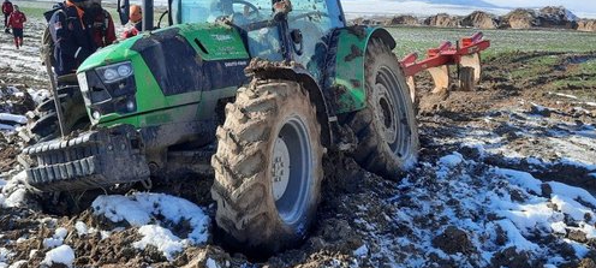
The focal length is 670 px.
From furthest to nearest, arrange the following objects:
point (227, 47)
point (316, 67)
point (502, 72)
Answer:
point (502, 72), point (316, 67), point (227, 47)

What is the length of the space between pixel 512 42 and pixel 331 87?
27.5 meters

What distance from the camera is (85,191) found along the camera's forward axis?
490cm

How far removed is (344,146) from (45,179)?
2.38m

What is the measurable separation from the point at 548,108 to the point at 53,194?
8.60m

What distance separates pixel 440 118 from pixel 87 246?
6.81 metres

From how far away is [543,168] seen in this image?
7359 mm

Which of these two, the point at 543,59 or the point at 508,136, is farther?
the point at 543,59

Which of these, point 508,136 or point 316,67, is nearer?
point 316,67

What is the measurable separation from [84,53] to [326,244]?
9.97ft

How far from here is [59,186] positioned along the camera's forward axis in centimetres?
438

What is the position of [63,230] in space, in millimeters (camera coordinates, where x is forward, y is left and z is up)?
(4429, 1550, -634)

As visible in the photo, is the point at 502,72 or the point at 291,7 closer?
the point at 291,7

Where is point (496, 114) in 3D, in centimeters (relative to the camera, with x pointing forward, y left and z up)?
(1044, -310, 30)

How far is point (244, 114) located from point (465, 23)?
57.2 m

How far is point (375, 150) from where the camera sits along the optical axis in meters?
6.03

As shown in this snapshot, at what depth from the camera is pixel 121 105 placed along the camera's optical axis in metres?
4.48

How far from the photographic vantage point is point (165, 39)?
469 centimetres

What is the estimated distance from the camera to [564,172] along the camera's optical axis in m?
7.28

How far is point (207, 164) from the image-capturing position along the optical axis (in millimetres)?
4700

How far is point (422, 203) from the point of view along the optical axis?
5.62 meters

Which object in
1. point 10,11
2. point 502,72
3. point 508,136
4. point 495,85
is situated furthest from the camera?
point 10,11

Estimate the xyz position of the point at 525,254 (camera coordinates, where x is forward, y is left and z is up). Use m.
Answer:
(4.67, -1.58, -0.83)
